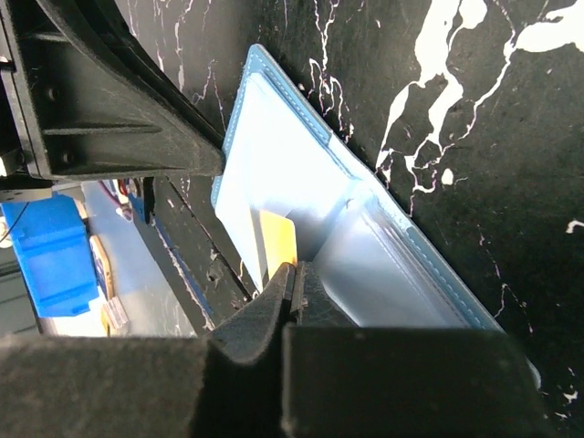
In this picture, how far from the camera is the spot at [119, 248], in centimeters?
I'd estimate 58.2 centimeters.
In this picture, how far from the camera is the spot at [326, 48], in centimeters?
I'd estimate 13.9 centimeters.
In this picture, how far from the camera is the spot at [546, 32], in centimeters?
I'd estimate 8.3 centimeters.
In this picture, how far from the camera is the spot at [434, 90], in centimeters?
I'd estimate 10.9 centimeters.
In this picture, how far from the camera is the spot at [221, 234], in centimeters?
I'd estimate 26.3 centimeters.
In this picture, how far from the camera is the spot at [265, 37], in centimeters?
I'd estimate 16.7 centimeters.
